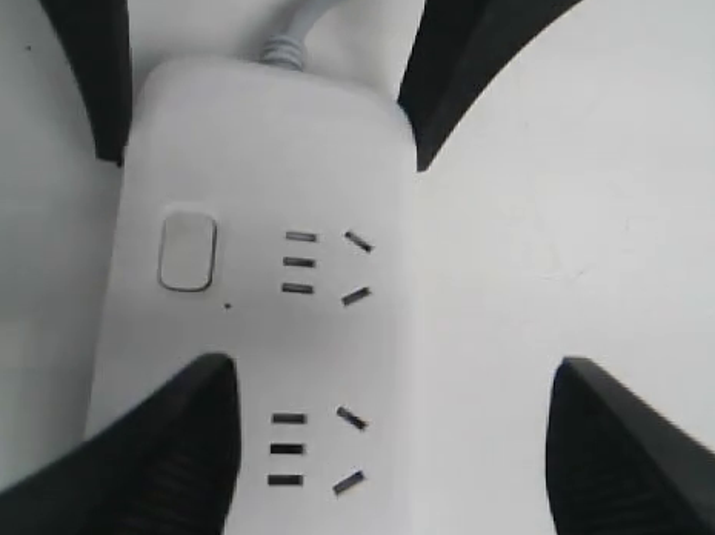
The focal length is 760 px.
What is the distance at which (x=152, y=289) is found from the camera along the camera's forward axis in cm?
16.8

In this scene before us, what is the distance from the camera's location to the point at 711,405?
24.2cm

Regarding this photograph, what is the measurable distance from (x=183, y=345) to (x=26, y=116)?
0.259ft

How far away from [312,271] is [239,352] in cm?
2.6

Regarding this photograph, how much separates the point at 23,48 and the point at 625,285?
18.9 centimetres

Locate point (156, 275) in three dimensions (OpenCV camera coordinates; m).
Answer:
(-0.044, 0.002, 0.169)

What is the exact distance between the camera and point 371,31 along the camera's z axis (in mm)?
237

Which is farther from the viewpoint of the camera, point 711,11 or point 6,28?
point 711,11

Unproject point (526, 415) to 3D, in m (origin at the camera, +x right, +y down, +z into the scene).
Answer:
(0.049, 0.043, 0.221)

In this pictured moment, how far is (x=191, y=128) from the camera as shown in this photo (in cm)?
18.0

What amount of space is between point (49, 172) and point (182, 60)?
1.76 inches

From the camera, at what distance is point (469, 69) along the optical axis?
0.584ft

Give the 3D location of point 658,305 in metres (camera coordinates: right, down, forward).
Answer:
(0.098, 0.012, 0.245)

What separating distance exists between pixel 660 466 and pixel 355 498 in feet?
0.313

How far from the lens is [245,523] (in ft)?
0.523

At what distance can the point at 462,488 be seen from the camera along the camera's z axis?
0.210m

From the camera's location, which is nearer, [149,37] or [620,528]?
[620,528]

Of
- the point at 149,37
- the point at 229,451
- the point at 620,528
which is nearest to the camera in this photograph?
the point at 620,528

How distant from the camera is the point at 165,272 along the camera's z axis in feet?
0.555

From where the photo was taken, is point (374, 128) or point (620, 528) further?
point (374, 128)

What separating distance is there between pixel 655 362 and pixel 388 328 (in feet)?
0.347

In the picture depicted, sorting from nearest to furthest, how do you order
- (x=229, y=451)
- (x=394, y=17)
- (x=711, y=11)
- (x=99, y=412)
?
(x=229, y=451) < (x=99, y=412) < (x=394, y=17) < (x=711, y=11)

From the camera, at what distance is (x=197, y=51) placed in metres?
0.217
